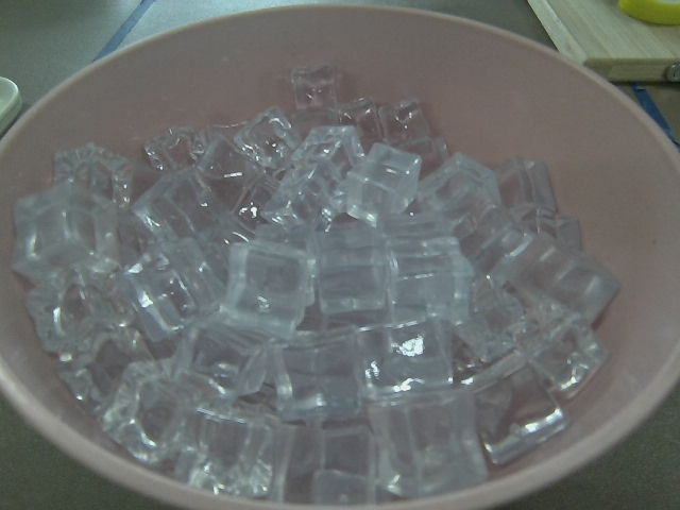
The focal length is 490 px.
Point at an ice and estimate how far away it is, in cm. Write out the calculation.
Pixel: (384, 181)
Edge pixels: (349, 174), (414, 197)
Apparent size = sqrt((414 - 349)**2 + (197 - 174)**2) = 69 px
True size ~ 2.7 cm
Depth = focal length * true size / apparent size = 490 * 2.7 / 69 = 19.2 cm
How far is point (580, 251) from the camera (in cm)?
16.3
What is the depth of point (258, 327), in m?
0.15
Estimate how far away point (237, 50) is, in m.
0.21
